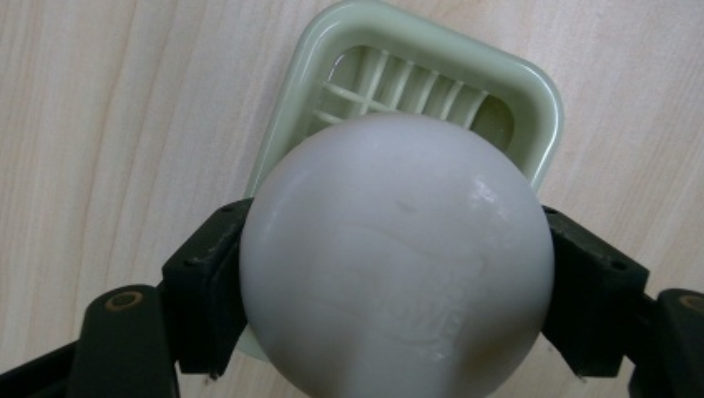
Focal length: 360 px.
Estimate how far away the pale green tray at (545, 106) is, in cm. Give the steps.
Real size ≈ 8.4 cm
Edge pixels: (277, 99), (556, 92)
Size in pixels = √((556 − 277)² + (99 − 92)²) = 279 px
Depth = focal length × real size / size in pixels = 360 × 8.4 / 279 = 10.8 cm
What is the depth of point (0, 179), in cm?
14.8
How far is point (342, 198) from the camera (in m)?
0.066
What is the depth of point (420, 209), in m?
0.065
